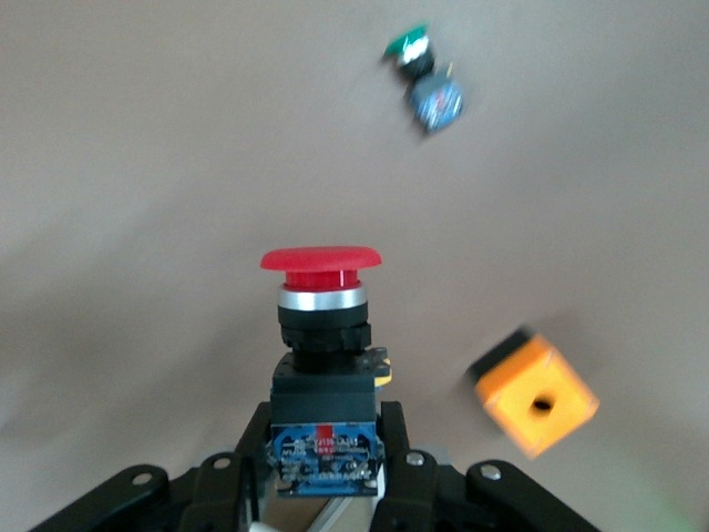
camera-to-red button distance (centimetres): 14.0
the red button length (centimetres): 3.5
